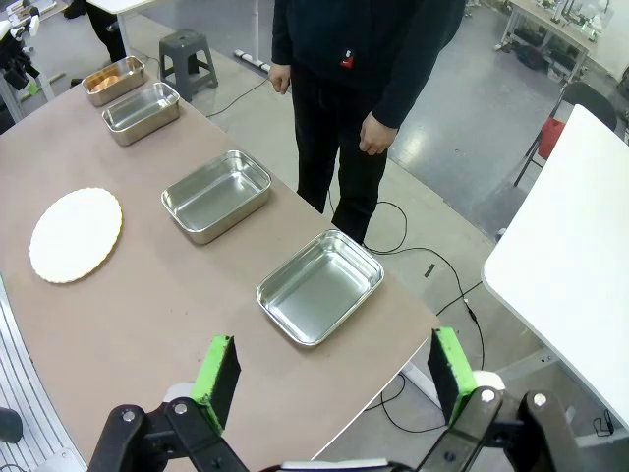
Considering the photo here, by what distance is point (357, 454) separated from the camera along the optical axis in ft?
3.96

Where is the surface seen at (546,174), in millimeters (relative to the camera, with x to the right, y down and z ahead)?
(656, -194, 845)

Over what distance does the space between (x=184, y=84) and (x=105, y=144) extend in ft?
5.45

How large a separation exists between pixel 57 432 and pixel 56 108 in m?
0.89

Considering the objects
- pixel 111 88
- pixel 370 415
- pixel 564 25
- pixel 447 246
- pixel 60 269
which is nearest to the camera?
pixel 60 269

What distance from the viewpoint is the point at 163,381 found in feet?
1.59

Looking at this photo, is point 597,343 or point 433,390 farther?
point 433,390

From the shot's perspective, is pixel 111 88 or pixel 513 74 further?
pixel 513 74

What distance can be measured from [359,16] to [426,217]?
4.397ft

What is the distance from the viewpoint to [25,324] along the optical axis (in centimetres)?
49.6

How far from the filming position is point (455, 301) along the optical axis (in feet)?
5.16

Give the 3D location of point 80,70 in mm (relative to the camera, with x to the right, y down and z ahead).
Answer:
(-2040, -1498, 2345)

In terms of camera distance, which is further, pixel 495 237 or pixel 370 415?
pixel 495 237

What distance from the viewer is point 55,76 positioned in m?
2.30

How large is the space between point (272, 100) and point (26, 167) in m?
1.85

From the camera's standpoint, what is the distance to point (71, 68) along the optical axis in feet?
7.74

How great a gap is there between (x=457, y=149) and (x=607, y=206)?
4.711 feet

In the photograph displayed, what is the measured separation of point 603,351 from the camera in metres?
0.57

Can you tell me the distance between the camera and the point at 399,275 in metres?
1.63

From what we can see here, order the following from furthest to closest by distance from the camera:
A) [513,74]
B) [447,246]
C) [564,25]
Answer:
1. [513,74]
2. [564,25]
3. [447,246]

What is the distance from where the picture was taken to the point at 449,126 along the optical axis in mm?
2295

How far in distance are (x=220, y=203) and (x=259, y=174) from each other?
9.4cm

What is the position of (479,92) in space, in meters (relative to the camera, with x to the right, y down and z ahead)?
(1.385, -1.268, 2.602)
